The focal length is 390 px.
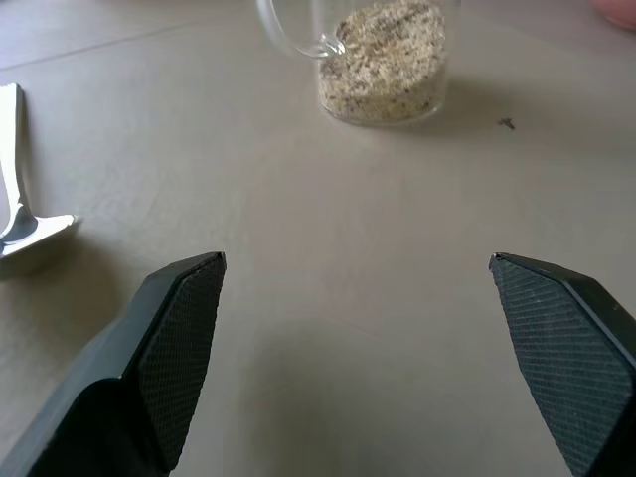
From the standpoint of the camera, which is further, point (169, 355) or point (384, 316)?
point (384, 316)

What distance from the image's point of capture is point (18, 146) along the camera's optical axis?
6.66 inches

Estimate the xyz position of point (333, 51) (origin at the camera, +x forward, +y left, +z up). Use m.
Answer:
(0.174, -0.007, 0.084)

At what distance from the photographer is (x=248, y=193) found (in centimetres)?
14.7

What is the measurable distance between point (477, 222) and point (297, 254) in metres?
0.061

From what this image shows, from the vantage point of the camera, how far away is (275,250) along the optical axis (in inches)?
5.04

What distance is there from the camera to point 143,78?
0.208 metres

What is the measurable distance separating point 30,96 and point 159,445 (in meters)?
0.209

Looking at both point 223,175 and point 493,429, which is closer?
point 493,429

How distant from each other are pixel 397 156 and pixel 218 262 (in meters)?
0.090

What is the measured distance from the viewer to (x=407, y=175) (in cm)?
15.0

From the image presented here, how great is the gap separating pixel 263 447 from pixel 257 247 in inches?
2.43

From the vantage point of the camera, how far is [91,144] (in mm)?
169

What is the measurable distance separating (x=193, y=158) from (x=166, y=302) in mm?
104

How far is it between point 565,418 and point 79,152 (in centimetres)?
18.8

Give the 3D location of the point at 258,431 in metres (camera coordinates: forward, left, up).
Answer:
(0.089, 0.014, -0.044)

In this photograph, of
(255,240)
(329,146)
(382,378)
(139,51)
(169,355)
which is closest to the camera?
(169,355)

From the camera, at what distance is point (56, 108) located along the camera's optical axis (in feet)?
0.618

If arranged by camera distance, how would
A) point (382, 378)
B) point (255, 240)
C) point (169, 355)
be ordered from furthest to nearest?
point (255, 240), point (382, 378), point (169, 355)

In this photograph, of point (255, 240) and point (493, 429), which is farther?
point (255, 240)

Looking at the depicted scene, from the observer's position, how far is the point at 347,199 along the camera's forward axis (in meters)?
0.142

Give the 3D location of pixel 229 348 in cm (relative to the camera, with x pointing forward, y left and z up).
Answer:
(10.4, 2.4, -2.9)

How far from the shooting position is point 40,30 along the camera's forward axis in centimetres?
25.6
